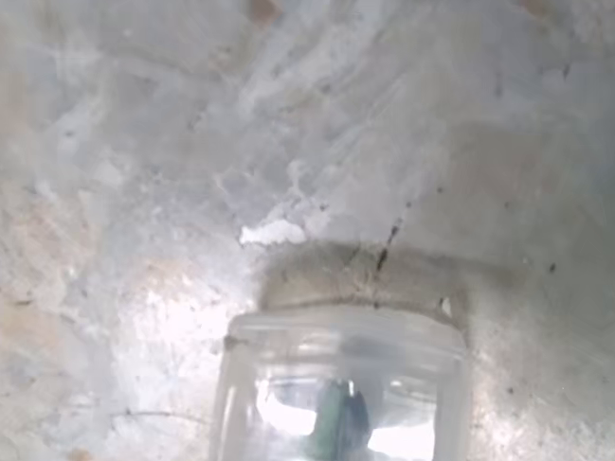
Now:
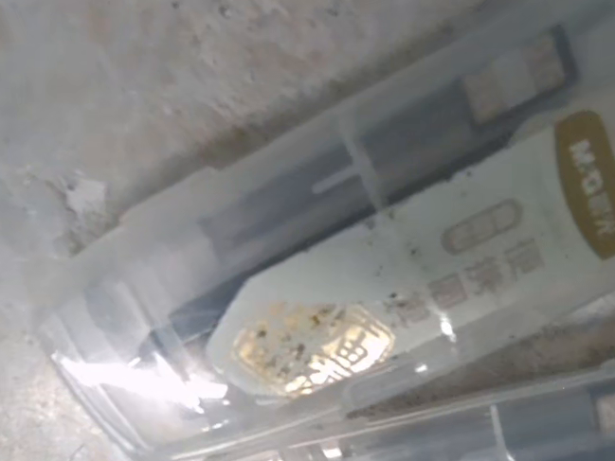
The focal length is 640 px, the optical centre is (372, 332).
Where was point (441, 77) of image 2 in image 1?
out of view
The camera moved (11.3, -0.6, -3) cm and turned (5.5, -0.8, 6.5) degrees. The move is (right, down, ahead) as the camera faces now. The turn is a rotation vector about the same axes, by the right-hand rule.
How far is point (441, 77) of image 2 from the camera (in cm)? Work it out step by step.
In image 1: out of view, so can't triangulate
Estimated depth ~ 10.8 cm
